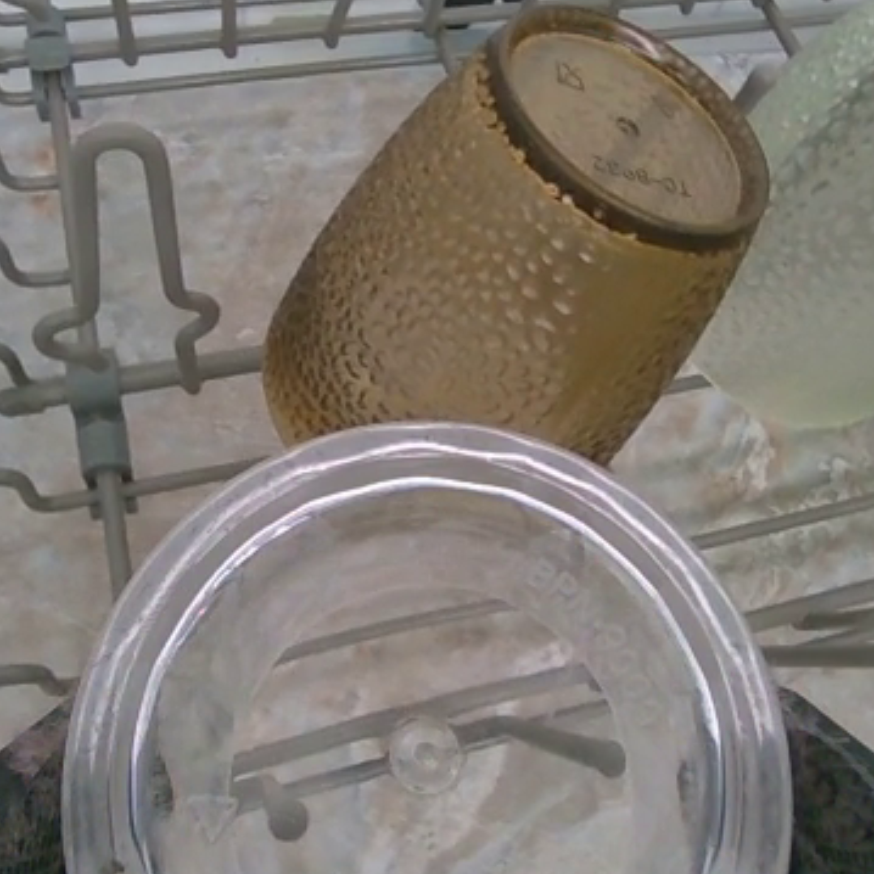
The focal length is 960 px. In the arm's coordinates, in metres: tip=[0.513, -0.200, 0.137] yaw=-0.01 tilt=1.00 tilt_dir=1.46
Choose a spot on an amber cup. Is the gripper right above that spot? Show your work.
Amber cup: at (517, 232)
Where the gripper would land: (342, 859)
Offset right in the image: about 0.014 m
Offset up in the image: about 0.070 m
Image right, in the arm's axes = (cos(yaw), sin(yaw)) = (cos(-0.01), sin(-0.01)) = (1.000, -0.010)
Image up, in the arm's axes = (-sin(yaw), cos(yaw)) = (0.010, 1.000)
Move = offset right * image right + offset up * image up = 0.014 * (1.000, -0.010) + 0.070 * (0.010, 1.000) = (0.015, 0.070) m
Target = tip + move = (0.513, -0.200) + (0.015, 0.070) = (0.528, -0.130) m
Distance to move = sqrt(0.015^2 + 0.070^2) = 0.072 m
Lined up (within 0.02 m)? 0.072 >= 0.02, so no
